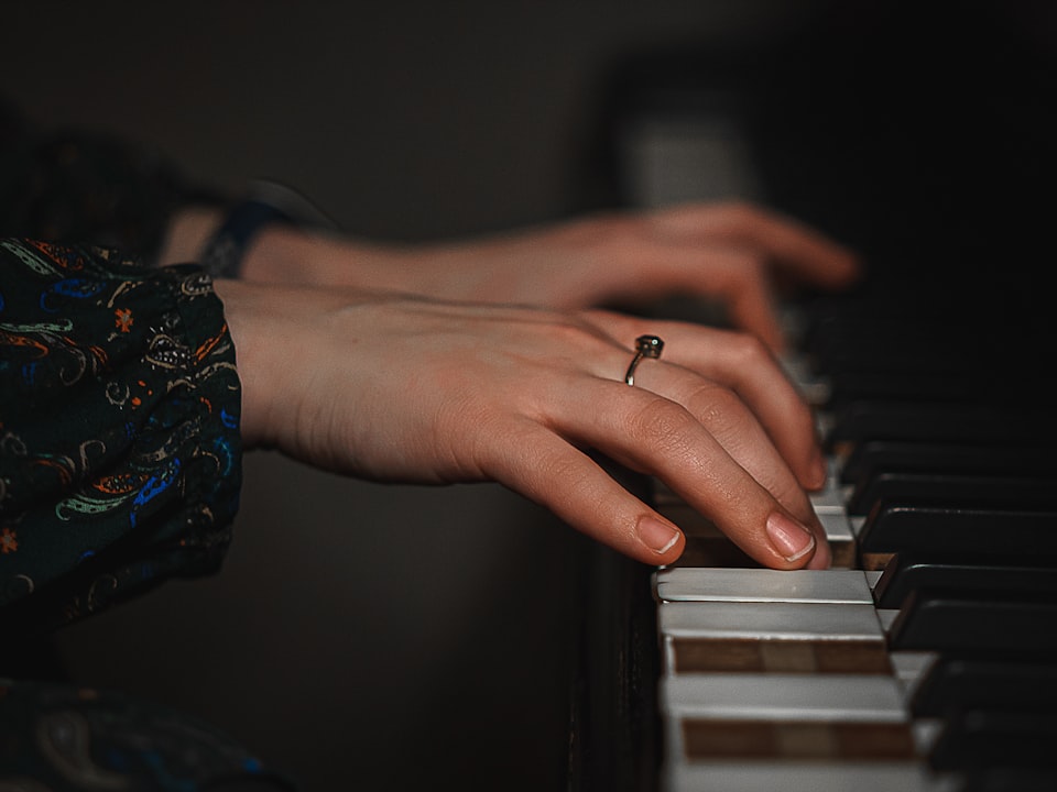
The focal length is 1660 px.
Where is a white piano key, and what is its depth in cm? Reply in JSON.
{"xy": [785, 699], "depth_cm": 35.7}
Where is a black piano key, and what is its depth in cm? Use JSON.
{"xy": [1020, 534], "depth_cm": 41.7}
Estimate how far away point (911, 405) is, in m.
0.490
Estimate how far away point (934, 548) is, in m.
0.414
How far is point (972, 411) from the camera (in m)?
0.485
